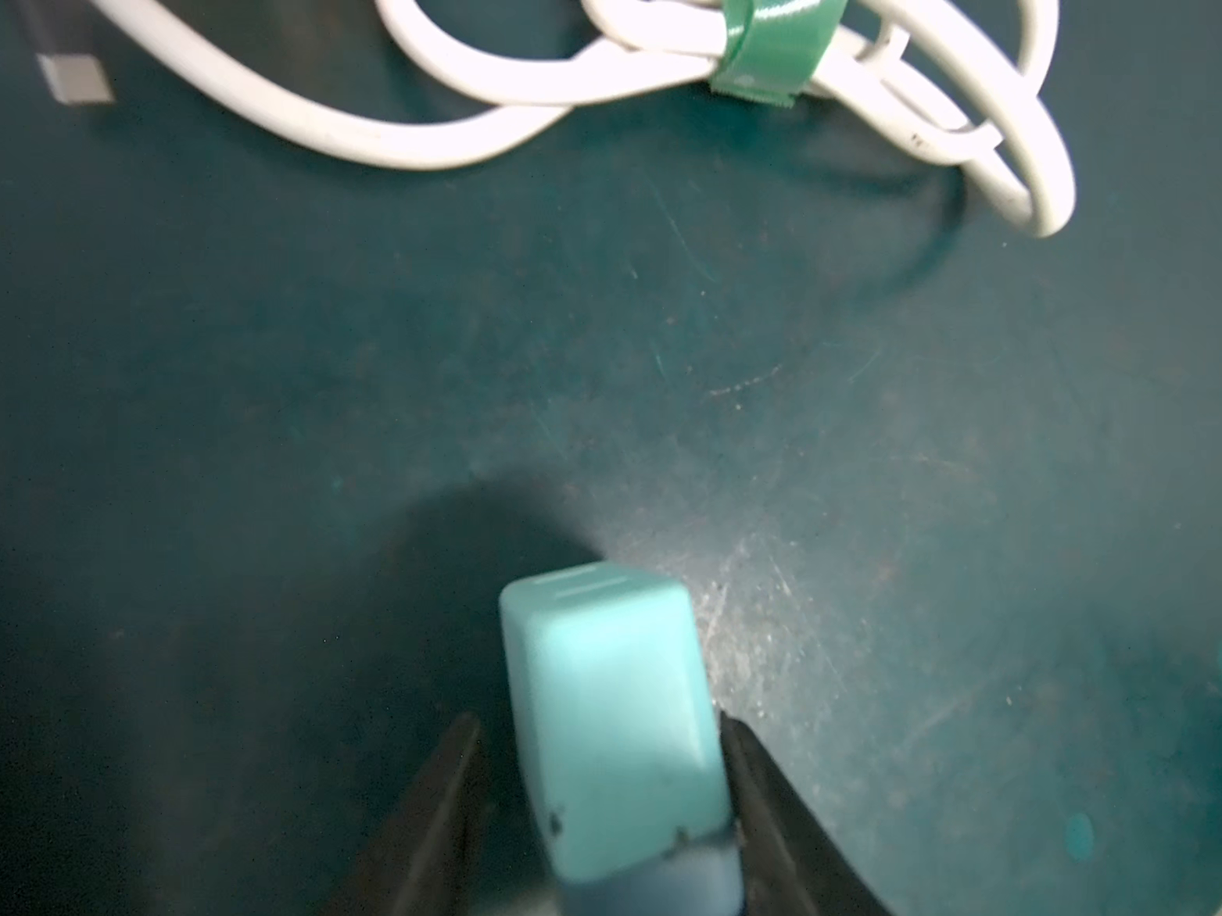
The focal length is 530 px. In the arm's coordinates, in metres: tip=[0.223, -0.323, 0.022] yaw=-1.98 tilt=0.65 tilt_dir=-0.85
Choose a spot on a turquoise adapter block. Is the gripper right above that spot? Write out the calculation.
Turquoise adapter block: pixel (607, 690)
Spot straight below the gripper: (597, 750)
Error right in the image ≈ -0.006 m
Error up in the image ≈ 0.017 m
Image right, in the arm's axes = (cos(yaw), sin(yaw)) = (cos(-1.98), sin(-1.98)) = (-0.398, -0.917)
Image up, in the arm's axes = (-sin(yaw), cos(yaw)) = (0.917, -0.398)
Move = error right * image right + error up * image up = -0.006 * (-0.398, -0.917) + 0.017 * (0.917, -0.398) = (0.018, -0.001) m
Target = tip + move = (0.223, -0.323) + (0.018, -0.001) = (0.241, -0.324) m
Length of the move = sqrt(0.018^2 + (-0.001)^2) = 0.018 m
Lined up (within 0.02 m)? 0.018 < 0.02, so yes
